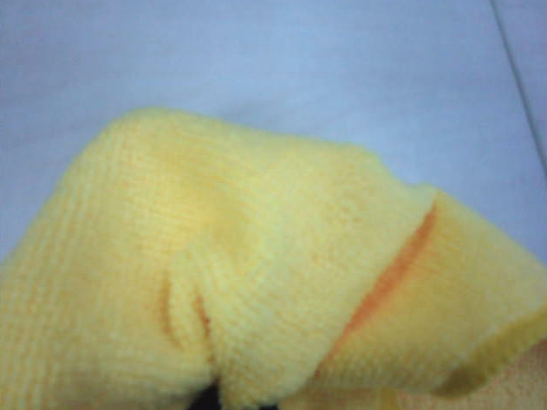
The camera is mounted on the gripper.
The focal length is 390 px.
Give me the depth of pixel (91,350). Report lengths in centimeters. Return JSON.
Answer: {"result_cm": 7.8}
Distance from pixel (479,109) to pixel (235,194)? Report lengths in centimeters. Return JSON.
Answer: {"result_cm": 10.4}
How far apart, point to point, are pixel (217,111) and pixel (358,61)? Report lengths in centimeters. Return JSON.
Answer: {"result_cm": 5.6}
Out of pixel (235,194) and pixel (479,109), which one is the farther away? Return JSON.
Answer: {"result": "pixel (479,109)"}
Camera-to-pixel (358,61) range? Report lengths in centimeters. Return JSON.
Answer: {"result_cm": 14.5}
